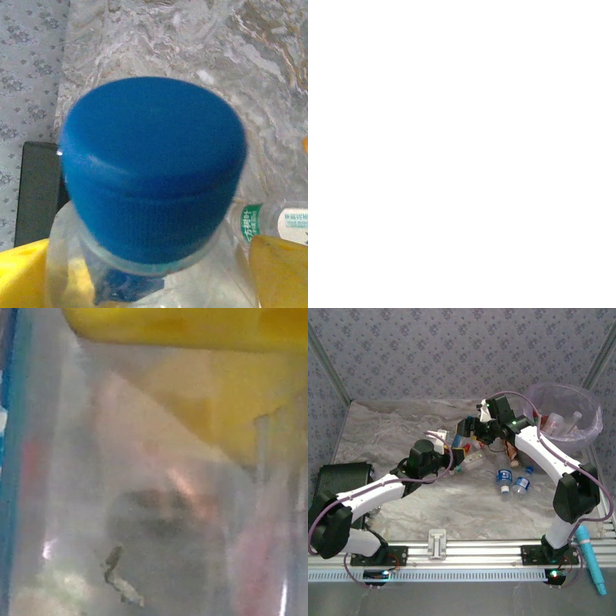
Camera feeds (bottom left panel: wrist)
Tell me how far into the scene pixel (x=157, y=425) sits, measured from the camera. Tell me briefly.
From the lens, pixel (x=157, y=425) is about 6.1 cm away.
camera to pixel (x=180, y=479) distance pls
Tell me briefly.
Pixel (x=180, y=479) has a depth from the camera of 6.1 cm.
What depth does the camera see pixel (x=17, y=364) at? Answer in a sentence.
The estimated depth of pixel (x=17, y=364) from the camera is 6.5 cm.
How far does the camera sit from pixel (x=296, y=510)? Tell me briefly.
The camera sees pixel (x=296, y=510) at a depth of 6.3 cm.
What is the distance between the camera and pixel (x=242, y=423)? Answer in a sentence.
From the viewpoint of this photo, pixel (x=242, y=423) is 6.3 cm away.
Find the distance between pixel (x=29, y=344) and the camera. Tell me briefly.
The image puts pixel (x=29, y=344) at a depth of 6.5 cm.
